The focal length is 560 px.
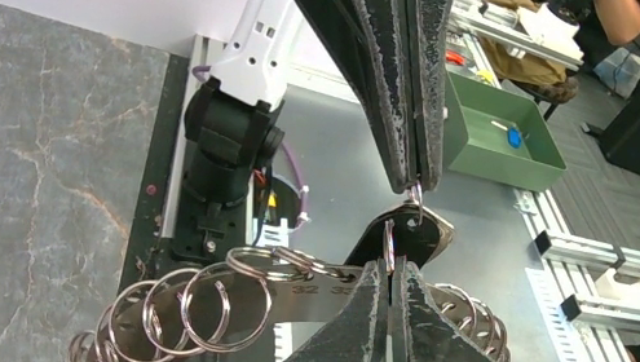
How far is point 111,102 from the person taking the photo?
68.2cm

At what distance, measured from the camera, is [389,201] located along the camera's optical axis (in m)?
0.74

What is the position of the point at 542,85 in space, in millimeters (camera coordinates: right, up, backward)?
(641, 275, -1547)

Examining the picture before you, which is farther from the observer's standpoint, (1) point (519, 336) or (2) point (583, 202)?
(2) point (583, 202)

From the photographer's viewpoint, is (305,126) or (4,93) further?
(305,126)

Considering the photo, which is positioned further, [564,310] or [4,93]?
[564,310]

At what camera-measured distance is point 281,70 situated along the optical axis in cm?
51.0

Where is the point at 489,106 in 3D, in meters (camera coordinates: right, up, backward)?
(0.302, 0.133, -0.967)

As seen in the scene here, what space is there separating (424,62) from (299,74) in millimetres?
744

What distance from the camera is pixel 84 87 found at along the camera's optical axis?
0.68 m

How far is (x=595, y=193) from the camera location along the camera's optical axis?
8.650 ft

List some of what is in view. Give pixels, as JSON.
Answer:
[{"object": "small dark key", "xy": [418, 235]}, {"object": "keyring", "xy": [185, 310]}]

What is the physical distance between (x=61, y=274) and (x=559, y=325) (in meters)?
0.56

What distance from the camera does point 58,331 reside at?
1.541 feet

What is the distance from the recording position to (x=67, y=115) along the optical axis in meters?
0.64

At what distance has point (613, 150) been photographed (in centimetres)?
295.2

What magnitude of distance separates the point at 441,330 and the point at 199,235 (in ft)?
1.63
